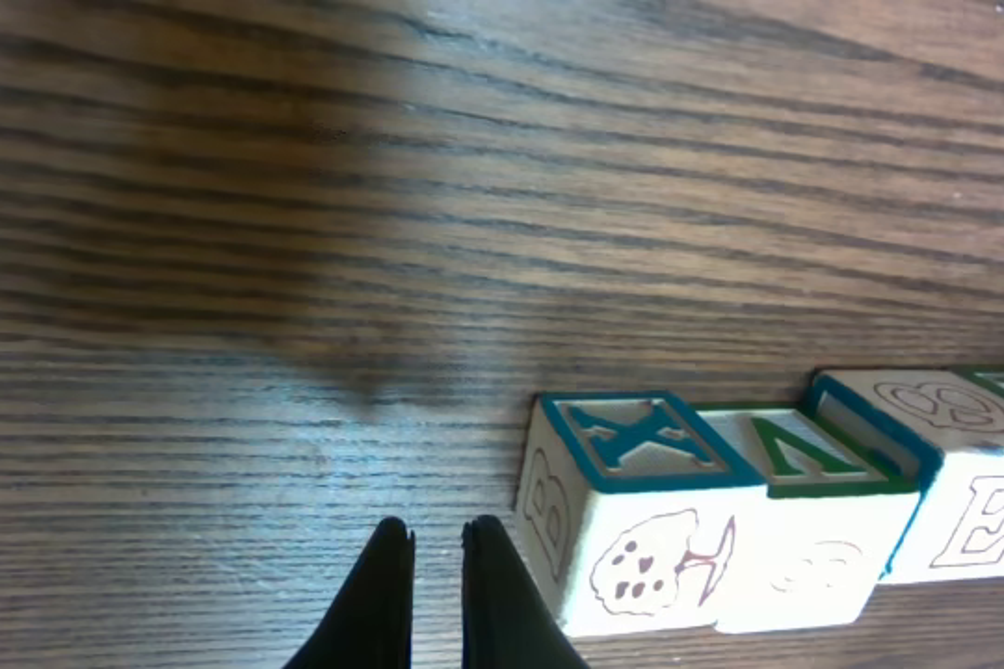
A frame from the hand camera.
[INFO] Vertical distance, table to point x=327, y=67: 0 mm
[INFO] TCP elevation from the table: 24 mm
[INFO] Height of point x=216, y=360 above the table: 0 mm
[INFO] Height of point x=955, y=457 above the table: 29 mm
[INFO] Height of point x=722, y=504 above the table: 30 mm
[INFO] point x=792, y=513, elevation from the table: 30 mm
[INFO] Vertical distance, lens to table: 95 mm
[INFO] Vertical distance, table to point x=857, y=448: 17 mm
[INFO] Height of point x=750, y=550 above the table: 30 mm
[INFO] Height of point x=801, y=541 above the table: 30 mm
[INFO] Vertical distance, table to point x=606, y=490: 27 mm
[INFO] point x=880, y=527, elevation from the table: 30 mm
